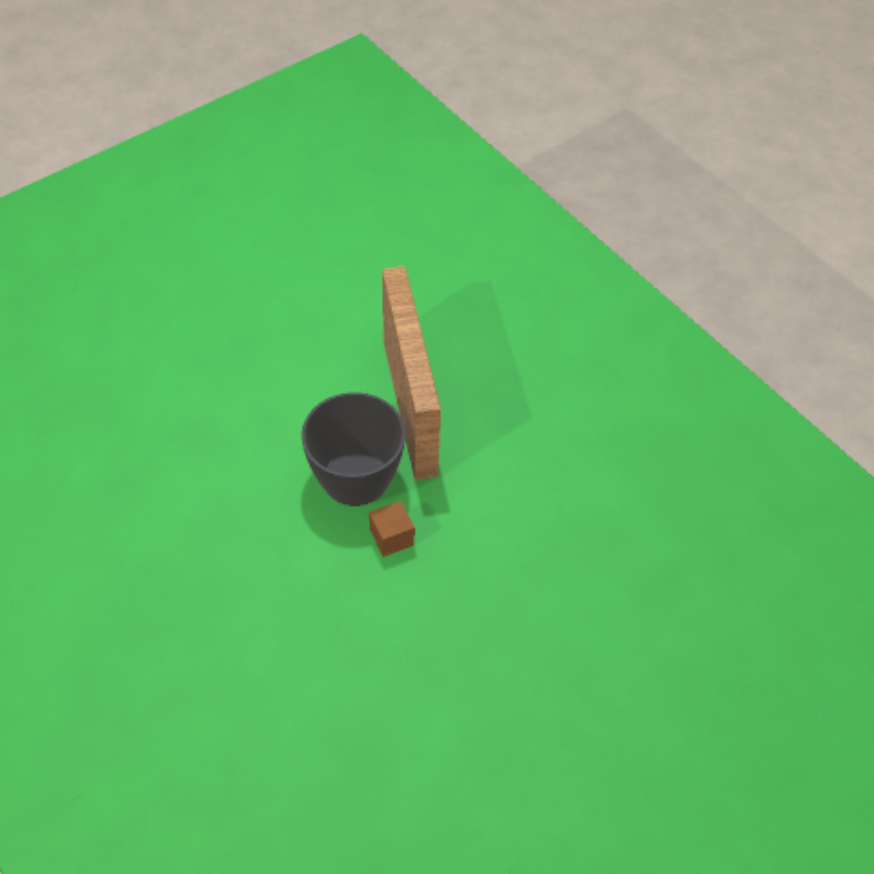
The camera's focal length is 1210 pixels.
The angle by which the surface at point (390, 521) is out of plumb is 90°.
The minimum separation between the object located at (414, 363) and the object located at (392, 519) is 41 mm.
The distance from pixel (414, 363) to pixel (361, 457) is 113 mm.
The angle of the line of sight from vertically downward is 35°.
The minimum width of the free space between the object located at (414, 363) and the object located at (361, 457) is 7 mm.
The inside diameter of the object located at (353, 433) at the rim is 82 mm.
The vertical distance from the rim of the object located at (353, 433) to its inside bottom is 65 mm.
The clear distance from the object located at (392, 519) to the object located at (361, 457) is 16 mm.
